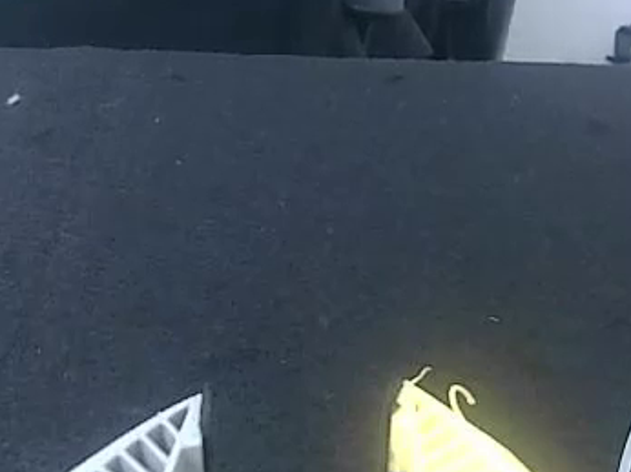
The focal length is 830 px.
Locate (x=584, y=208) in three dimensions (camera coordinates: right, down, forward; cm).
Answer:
(12.3, -1.2, 38.3)

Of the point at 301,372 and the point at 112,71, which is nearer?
the point at 301,372

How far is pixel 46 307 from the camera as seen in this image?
32.0 centimetres

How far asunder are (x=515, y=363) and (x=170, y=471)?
21.6 centimetres

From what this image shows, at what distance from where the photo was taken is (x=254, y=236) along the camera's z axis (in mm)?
360

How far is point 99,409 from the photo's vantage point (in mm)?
280

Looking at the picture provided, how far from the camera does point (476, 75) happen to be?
19.09 inches

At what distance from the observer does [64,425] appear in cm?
27.4

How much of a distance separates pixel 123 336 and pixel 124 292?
0.084 feet

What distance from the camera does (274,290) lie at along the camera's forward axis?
0.331 meters

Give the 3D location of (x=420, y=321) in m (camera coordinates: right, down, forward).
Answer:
(0.041, 0.033, 0.319)

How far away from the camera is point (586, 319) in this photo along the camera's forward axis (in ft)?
1.060

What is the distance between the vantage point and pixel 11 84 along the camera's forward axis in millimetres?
460

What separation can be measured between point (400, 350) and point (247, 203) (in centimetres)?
11.2

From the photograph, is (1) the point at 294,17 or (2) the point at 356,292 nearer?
(2) the point at 356,292

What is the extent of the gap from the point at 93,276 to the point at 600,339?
200mm

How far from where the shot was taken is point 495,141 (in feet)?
1.405

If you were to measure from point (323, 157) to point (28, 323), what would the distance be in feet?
0.549

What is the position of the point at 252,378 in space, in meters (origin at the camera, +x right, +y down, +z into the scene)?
(-0.022, 0.051, 0.292)

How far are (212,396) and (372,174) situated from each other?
0.518ft

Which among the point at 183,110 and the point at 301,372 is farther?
the point at 183,110

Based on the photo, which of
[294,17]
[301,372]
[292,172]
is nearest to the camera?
[301,372]

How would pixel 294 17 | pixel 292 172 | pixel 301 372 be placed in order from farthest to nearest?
pixel 294 17 → pixel 292 172 → pixel 301 372
